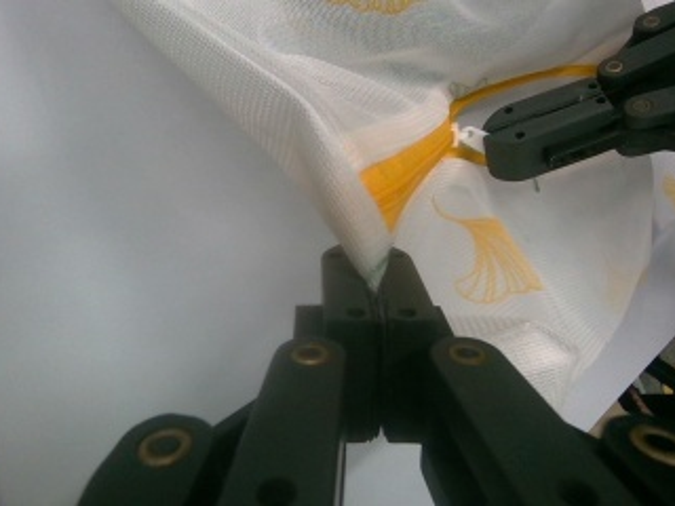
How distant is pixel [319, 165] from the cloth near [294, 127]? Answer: 1.3 centimetres
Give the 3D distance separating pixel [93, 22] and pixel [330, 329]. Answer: 14.0 centimetres
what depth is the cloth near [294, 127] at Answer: 11.4 centimetres
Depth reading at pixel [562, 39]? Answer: 19.6 centimetres
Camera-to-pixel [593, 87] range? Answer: 16.1 centimetres
